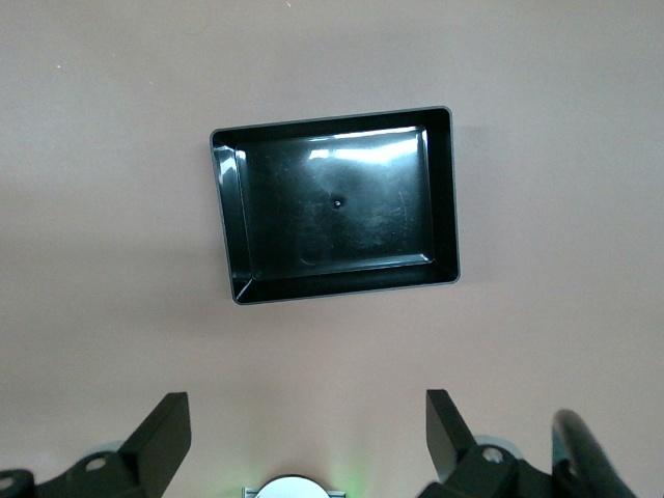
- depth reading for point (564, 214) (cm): 64.6
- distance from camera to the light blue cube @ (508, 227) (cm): no light blue cube visible
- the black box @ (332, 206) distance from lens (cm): 64.5
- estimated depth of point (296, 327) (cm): 67.7
